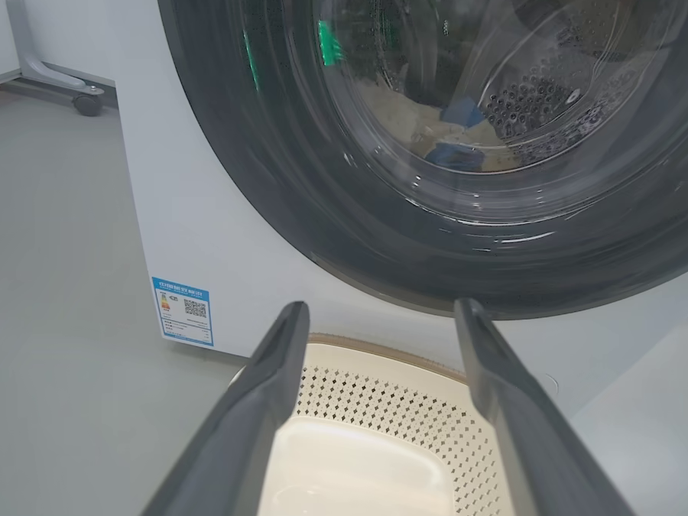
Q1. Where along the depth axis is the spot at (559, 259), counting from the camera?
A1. Estimated at 27.9 cm.

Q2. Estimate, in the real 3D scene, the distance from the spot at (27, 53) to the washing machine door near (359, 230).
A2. approx 86.6 cm

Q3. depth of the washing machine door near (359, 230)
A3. Roughly 28.4 cm from the viewpoint.

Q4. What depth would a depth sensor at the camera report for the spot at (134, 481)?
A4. Its depth is about 36.5 cm.

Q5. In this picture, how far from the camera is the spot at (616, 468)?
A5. I'd say 49.0 cm.

